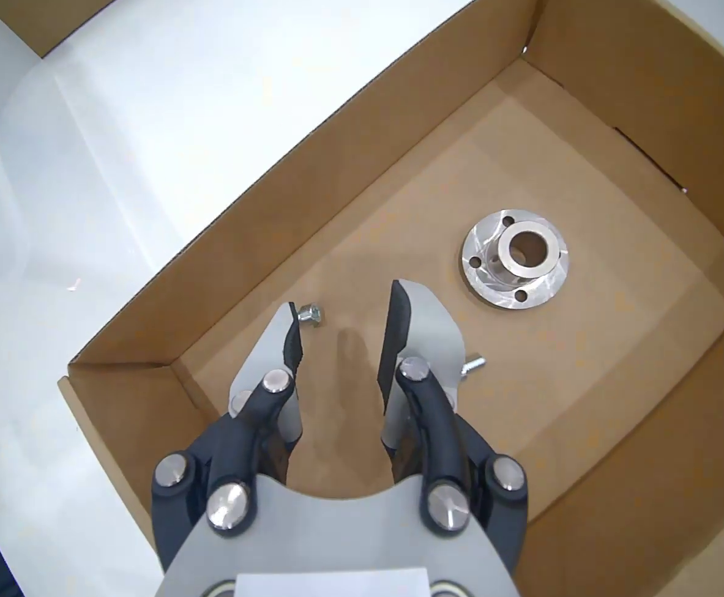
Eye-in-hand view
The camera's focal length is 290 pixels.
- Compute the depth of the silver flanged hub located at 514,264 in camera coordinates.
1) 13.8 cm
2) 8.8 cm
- 1
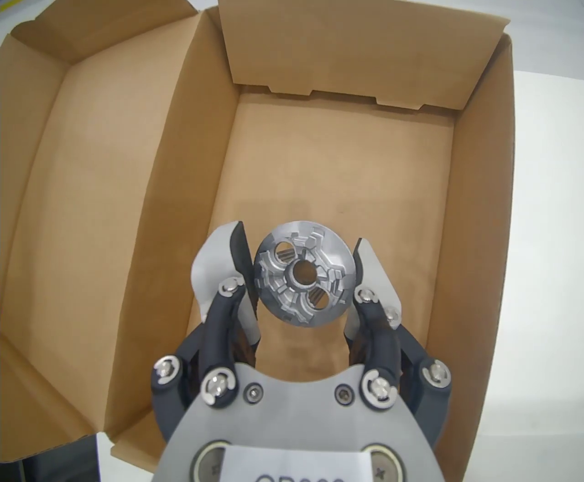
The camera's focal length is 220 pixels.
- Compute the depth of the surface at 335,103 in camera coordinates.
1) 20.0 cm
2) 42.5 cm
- 1
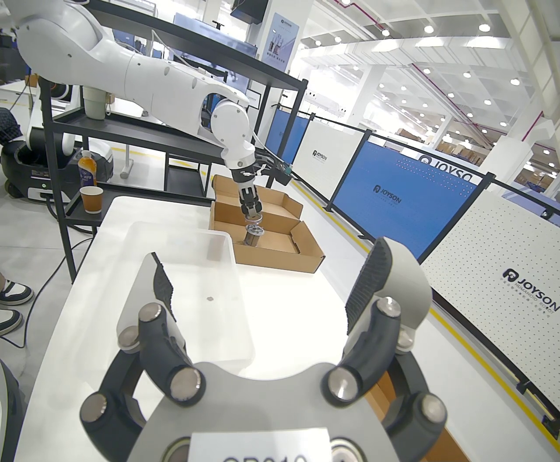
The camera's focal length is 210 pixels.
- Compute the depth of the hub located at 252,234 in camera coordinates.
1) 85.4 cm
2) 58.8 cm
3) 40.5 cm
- 2
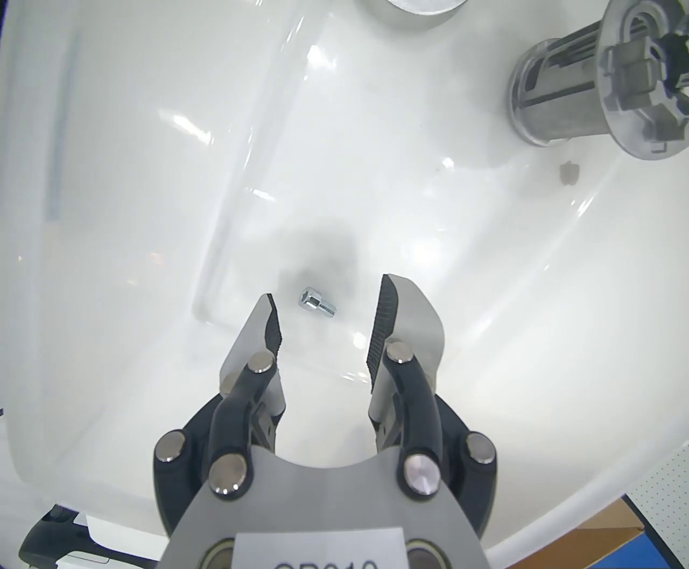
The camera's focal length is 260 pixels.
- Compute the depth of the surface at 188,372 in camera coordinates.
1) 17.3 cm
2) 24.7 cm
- 1
